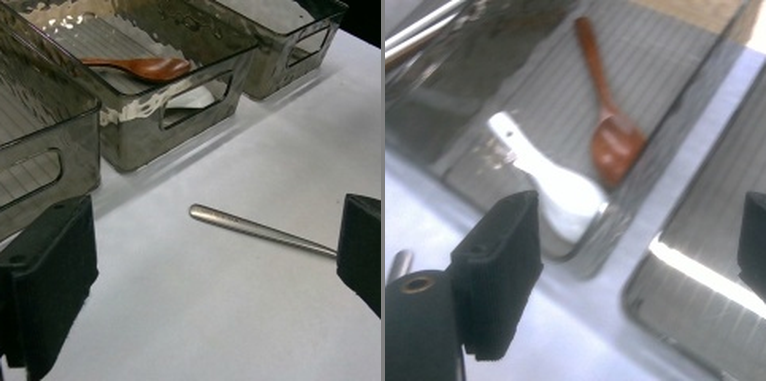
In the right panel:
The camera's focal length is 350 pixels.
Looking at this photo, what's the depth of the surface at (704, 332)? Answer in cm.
Somewhere near 20.9 centimeters.
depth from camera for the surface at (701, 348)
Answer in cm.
Somewhere near 20.6 centimeters.
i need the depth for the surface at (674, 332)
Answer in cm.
21.3 centimeters.
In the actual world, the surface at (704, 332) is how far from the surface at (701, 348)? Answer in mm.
Estimated: 10 millimeters.
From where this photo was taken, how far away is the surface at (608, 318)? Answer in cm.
The camera is 22.5 centimeters from the surface at (608, 318).
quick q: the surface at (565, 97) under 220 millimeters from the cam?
no
